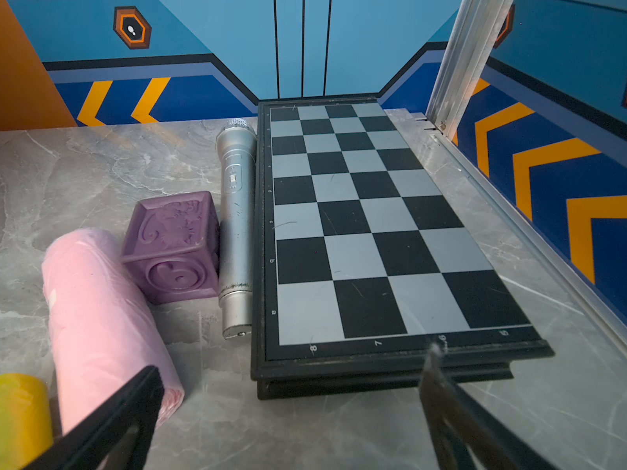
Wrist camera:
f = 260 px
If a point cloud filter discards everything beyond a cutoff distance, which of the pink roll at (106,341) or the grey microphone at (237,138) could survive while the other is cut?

The pink roll.

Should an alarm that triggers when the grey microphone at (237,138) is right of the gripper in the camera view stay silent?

Yes.

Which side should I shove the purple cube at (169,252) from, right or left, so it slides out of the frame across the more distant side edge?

Left.

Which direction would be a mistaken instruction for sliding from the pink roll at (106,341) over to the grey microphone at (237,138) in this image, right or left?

Left.

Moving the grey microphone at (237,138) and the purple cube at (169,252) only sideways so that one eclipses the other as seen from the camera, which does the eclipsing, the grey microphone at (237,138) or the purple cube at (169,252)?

The purple cube.

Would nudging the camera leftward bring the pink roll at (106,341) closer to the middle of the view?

Yes.

